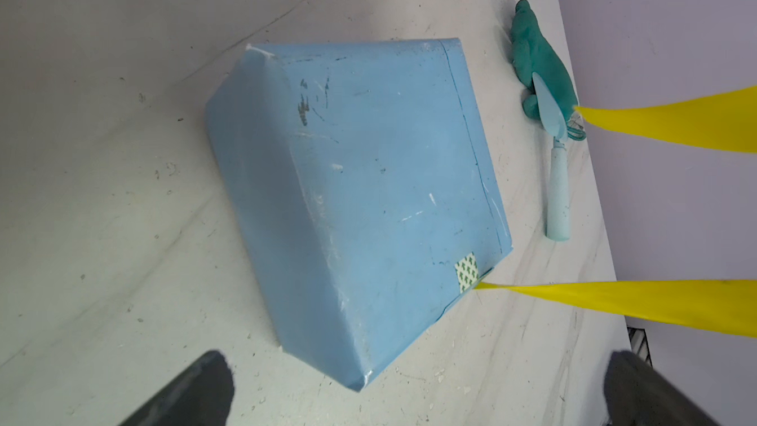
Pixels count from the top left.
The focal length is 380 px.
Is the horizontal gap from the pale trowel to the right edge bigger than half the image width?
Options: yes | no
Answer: no
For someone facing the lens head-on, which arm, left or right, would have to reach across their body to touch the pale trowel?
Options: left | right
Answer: right
